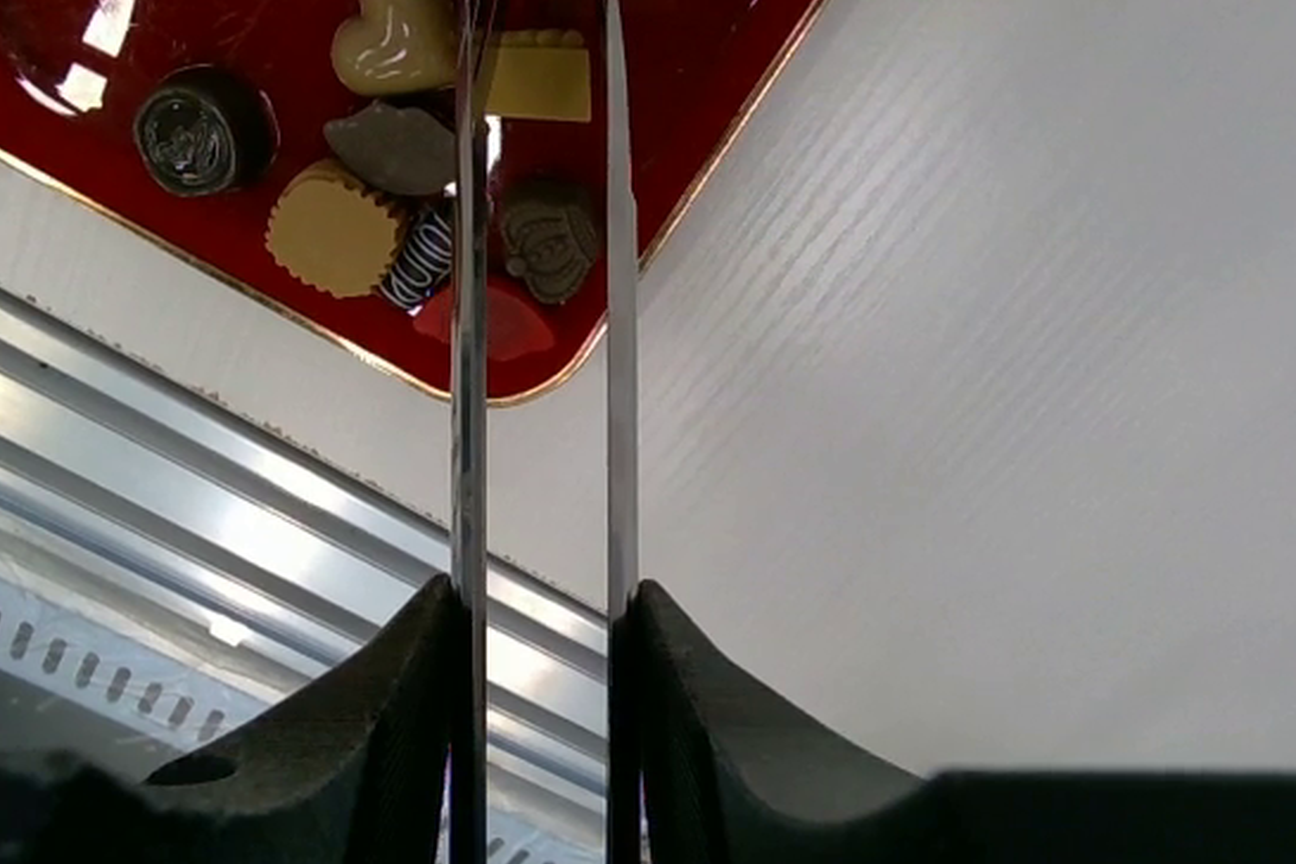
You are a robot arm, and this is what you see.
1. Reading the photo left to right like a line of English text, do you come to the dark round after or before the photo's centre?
Before
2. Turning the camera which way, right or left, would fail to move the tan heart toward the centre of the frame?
Right
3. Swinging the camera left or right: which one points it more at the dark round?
Left
